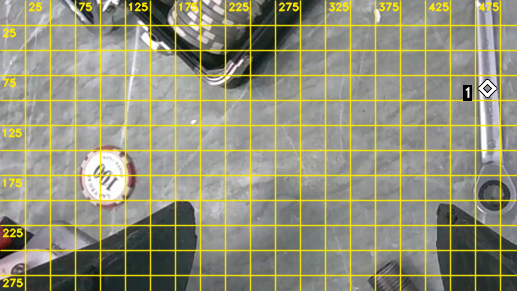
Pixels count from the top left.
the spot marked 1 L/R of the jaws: right
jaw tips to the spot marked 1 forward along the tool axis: 11.1 cm
